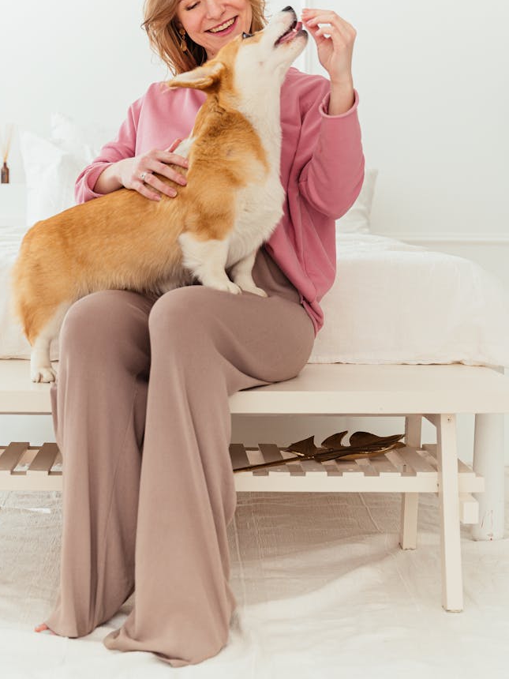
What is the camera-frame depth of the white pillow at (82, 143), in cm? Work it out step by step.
Edges: (50, 120), (100, 152)
Real size across the view ≈ 23.3 cm
Size in pixels = √((100 − 50)² + (152 − 120)²) = 59 px
Focal length ≈ 830 px
Distance = focal length × real size ÷ size in pixels = 830 × 23.3 ÷ 59 = 327.8 cm
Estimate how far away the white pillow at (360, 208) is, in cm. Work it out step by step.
Edges: (366, 169), (357, 233)
Real size across the view ≈ 24.2 cm
Size in pixels = √((366 − 357)² + (233 − 169)²) = 65 px
Distance = focal length × real size ÷ size in pixels = 830 × 24.2 ÷ 65 = 309.0 cm
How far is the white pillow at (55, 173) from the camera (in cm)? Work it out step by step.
Edges: (29, 132), (29, 226)
Real size across the view ≈ 34.1 cm
Size in pixels = 226 − 132 = 94 px
Distance = focal length × real size ÷ size in pixels = 830 × 34.1 ÷ 94 = 301.1 cm
